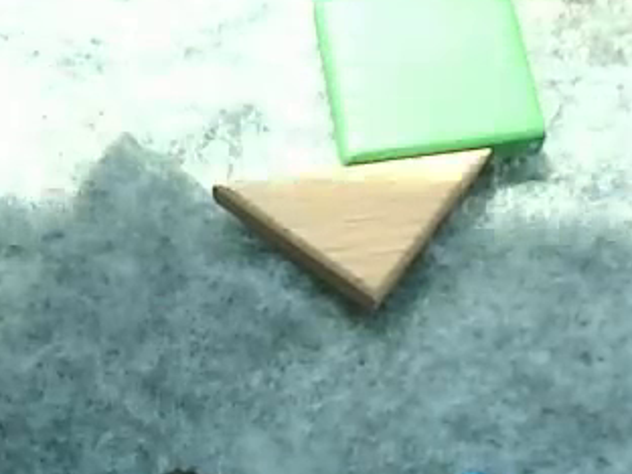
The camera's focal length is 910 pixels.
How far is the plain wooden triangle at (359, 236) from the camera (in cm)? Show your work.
True size ≈ 2.5 cm
Edge pixels: (351, 166), (368, 309)
Apparent size = √((368 − 351)² + (309 − 166)²) = 144 px
Depth = focal length × true size ÷ apparent size = 910 × 2.5 ÷ 144 = 15.8 cm
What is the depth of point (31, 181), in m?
0.169
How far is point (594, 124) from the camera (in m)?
0.168
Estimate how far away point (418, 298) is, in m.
0.159
